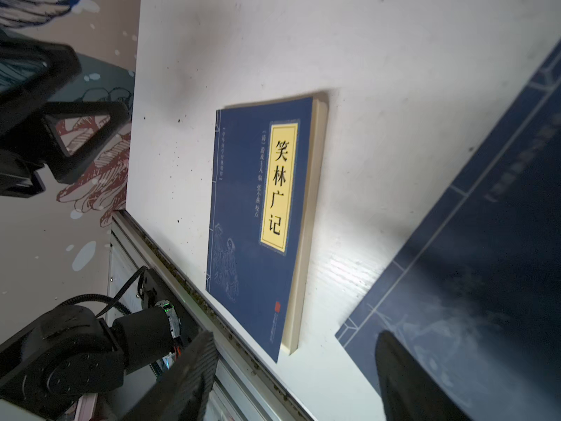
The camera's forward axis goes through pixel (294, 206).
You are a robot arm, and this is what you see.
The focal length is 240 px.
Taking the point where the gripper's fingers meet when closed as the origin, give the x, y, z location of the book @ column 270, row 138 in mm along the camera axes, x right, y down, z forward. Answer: -20, -103, 99
